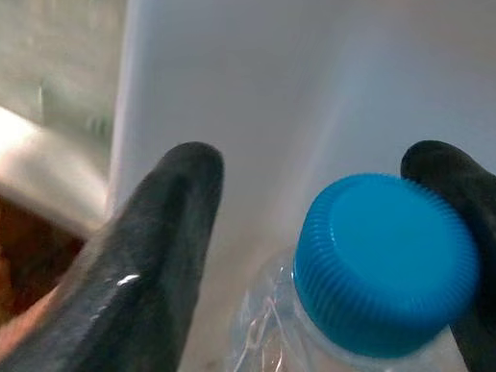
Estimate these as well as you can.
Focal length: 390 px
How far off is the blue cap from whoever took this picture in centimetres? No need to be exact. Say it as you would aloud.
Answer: Six centimetres
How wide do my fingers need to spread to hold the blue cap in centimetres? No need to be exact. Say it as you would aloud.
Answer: Three centimetres
